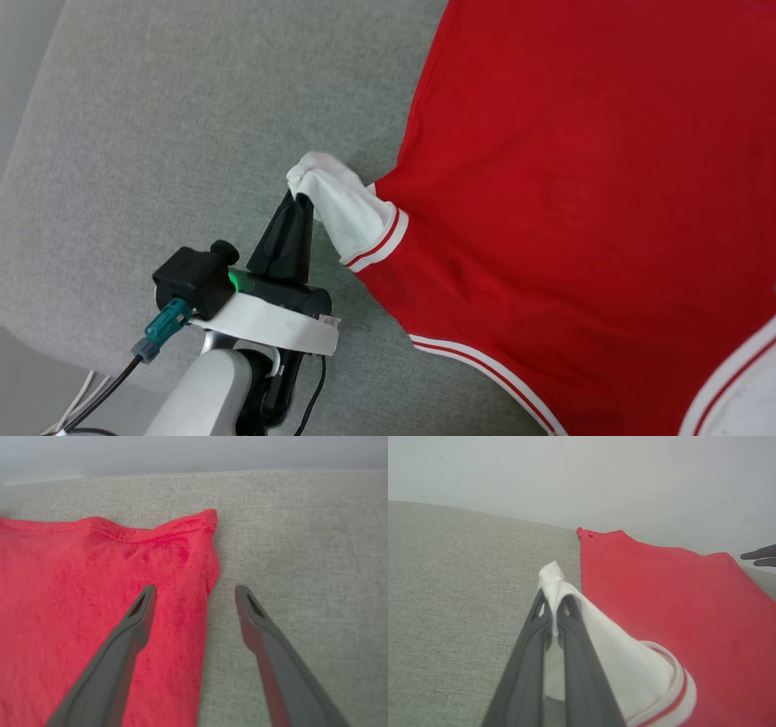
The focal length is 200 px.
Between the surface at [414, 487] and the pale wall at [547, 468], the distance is 363 mm.
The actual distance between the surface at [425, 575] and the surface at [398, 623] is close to 64 mm.
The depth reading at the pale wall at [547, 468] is 469 mm.
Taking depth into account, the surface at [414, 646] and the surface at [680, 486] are 627 mm apart.
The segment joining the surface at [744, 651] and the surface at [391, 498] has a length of 816 mm.
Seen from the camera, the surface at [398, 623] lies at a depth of 152 mm.
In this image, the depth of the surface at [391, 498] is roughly 476 mm.
